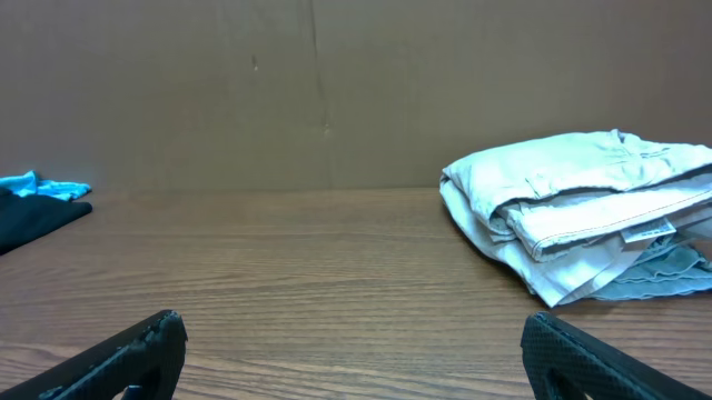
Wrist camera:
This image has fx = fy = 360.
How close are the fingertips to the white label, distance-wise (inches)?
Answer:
13.7 inches
